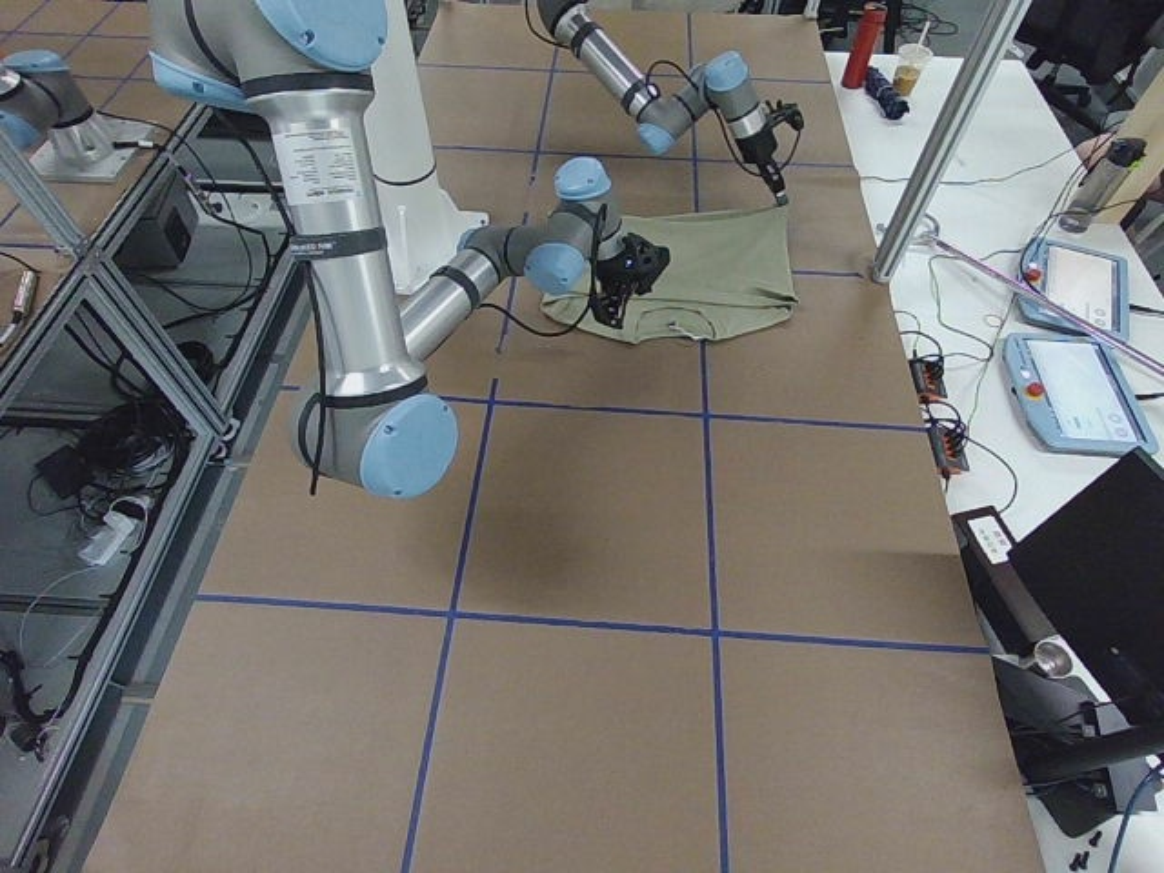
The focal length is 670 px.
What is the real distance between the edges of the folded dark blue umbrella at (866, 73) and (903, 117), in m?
0.212
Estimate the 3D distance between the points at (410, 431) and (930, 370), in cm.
112.7
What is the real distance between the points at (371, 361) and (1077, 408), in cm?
137.3
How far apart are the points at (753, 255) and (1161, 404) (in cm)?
88.8
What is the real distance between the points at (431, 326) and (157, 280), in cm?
208.5
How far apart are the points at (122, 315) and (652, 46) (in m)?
1.655
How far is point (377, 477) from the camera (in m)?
0.692
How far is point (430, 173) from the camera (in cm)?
128.4
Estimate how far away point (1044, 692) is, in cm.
101.5
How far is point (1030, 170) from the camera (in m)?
1.852
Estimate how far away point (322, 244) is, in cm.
63.8
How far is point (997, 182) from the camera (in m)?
1.819
